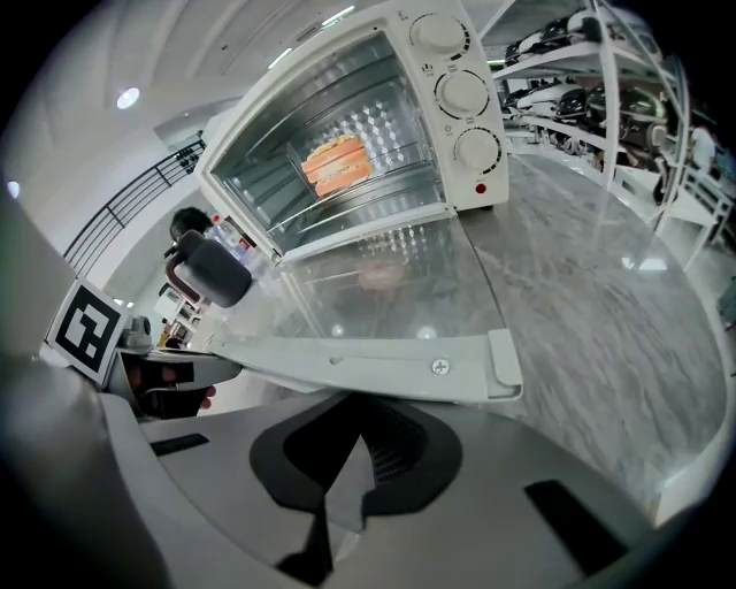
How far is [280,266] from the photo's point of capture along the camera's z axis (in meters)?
0.399

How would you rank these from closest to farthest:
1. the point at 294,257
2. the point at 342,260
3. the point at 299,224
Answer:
the point at 342,260 < the point at 294,257 < the point at 299,224

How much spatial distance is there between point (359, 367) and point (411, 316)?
78 mm

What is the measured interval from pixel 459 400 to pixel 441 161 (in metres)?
0.221

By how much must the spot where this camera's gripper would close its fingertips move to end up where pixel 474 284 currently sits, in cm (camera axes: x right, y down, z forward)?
(11.1, -6.6, 4.0)

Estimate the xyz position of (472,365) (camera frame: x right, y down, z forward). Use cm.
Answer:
(5.7, 3.5, 7.9)

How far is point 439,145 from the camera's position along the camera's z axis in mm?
139

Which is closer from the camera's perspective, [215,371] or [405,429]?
[405,429]

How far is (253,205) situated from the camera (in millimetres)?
272

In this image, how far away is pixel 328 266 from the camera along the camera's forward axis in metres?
0.284

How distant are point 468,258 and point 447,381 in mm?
142

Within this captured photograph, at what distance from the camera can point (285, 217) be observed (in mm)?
344

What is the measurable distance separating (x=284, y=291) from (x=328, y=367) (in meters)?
0.240

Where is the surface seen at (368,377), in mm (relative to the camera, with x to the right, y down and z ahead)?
(3, 47, 95)

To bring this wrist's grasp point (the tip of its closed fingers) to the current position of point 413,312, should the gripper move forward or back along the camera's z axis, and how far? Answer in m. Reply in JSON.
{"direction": "forward", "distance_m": 0.053}

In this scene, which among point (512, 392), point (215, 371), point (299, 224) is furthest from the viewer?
point (299, 224)

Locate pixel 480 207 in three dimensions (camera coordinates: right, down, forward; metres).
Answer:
(0.169, -0.132, 0.206)

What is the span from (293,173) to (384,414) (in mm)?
507

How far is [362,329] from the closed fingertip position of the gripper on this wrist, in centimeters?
7.1

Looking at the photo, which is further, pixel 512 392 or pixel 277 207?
pixel 277 207

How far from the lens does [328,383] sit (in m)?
0.100

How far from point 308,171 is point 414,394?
0.317m

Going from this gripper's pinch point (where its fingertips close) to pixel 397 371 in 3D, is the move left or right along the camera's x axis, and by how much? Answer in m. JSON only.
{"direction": "right", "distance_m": 0.026}

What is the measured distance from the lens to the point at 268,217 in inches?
11.96

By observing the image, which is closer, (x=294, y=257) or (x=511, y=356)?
(x=511, y=356)

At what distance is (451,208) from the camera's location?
0.191 m

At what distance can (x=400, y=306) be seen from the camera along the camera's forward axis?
0.559 ft
